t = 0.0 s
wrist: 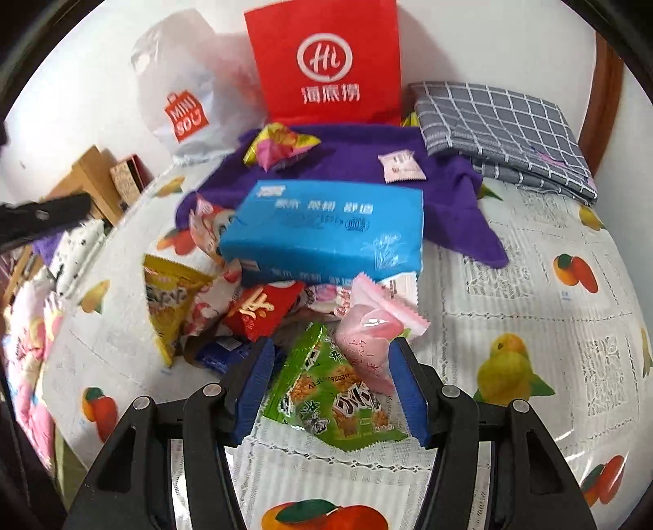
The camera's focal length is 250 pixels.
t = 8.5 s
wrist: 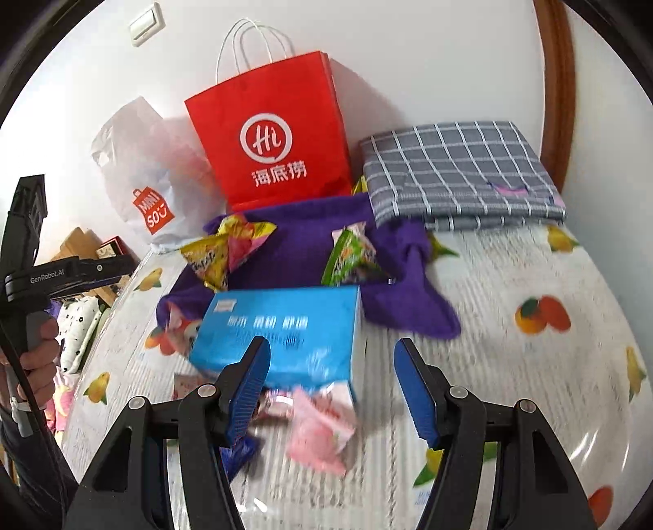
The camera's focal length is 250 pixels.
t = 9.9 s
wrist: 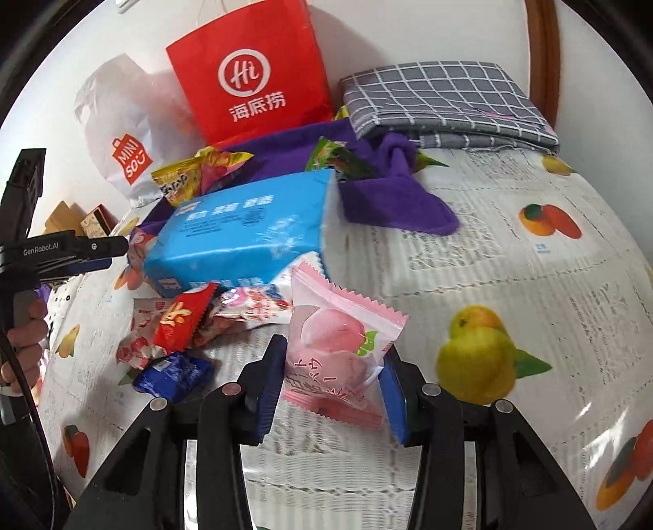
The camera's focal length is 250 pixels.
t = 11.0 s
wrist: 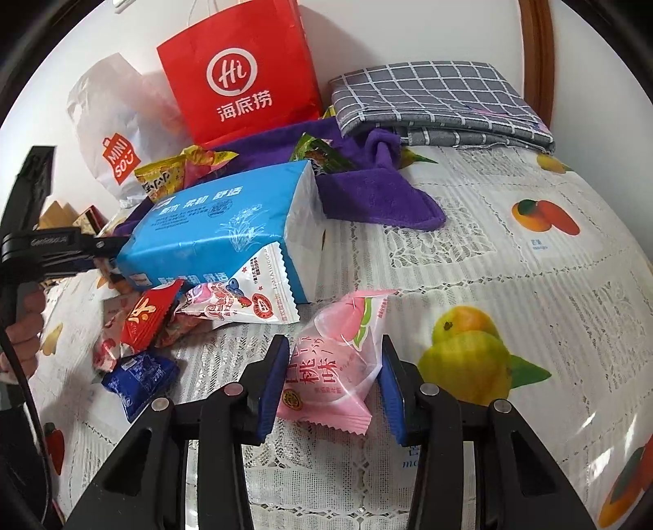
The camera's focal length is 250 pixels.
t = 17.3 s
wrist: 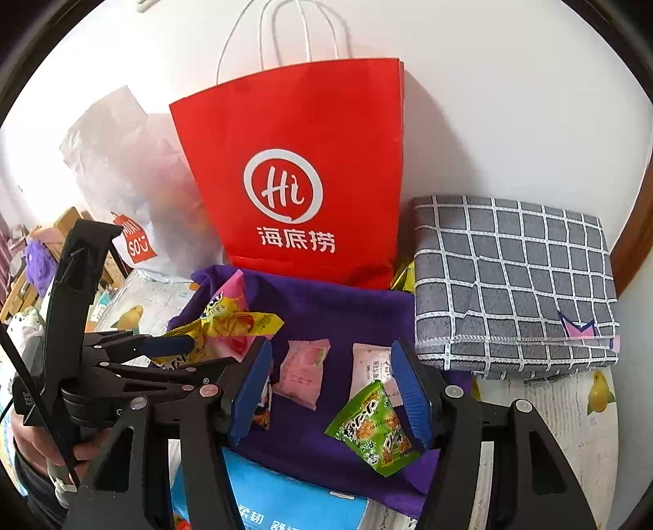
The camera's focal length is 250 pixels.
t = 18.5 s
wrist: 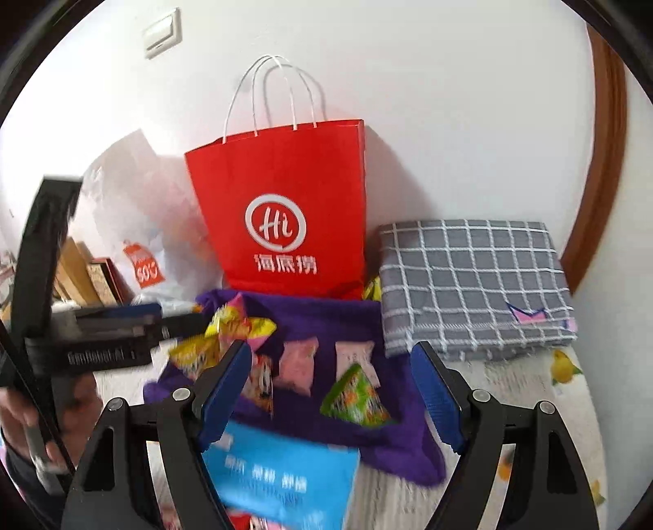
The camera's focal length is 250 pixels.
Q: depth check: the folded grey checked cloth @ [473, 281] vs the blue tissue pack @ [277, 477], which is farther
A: folded grey checked cloth
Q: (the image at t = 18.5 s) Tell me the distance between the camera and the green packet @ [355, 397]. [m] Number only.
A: 0.236
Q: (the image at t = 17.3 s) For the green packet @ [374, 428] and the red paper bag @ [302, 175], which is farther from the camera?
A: red paper bag
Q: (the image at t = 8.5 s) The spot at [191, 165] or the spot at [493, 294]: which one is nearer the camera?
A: spot at [493, 294]
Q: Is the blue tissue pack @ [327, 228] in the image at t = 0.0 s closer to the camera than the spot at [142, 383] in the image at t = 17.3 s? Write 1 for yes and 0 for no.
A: 0
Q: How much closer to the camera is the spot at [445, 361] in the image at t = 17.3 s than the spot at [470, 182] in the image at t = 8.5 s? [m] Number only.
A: 0.123
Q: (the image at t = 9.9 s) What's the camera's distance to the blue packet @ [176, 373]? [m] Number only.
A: 0.135
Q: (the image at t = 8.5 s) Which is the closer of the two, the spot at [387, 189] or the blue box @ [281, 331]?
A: blue box @ [281, 331]
